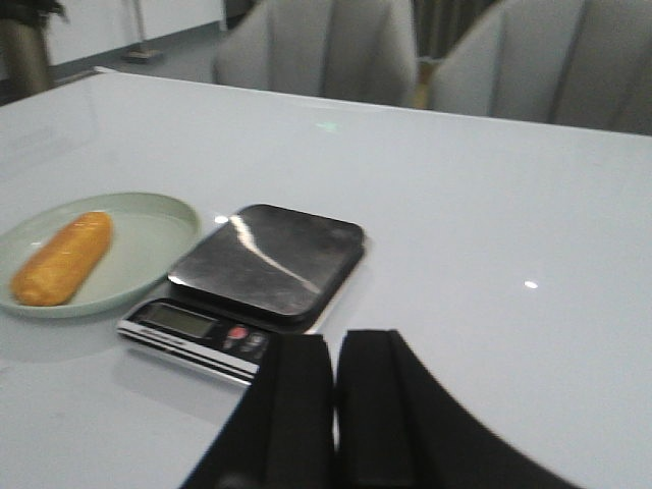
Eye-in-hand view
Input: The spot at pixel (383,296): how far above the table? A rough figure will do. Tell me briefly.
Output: The spot at pixel (383,296) is 0 centimeters above the table.
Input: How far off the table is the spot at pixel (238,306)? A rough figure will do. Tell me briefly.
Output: Relative to the table, the height of the spot at pixel (238,306) is 3 centimeters.
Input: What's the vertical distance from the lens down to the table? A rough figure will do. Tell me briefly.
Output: The lens's height over the table is 29 centimeters.
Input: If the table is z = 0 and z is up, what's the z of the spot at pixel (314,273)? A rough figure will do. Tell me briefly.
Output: Measured up from the table, the spot at pixel (314,273) is at 4 centimeters.
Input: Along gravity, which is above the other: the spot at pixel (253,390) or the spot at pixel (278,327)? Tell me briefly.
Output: The one that's higher is the spot at pixel (253,390).
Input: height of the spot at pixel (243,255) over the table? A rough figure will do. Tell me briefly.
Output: The spot at pixel (243,255) is 4 centimeters above the table.
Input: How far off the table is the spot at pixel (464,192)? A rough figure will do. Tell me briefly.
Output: The spot at pixel (464,192) is 0 centimeters above the table.
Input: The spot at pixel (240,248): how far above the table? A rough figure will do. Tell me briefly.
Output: The spot at pixel (240,248) is 4 centimeters above the table.
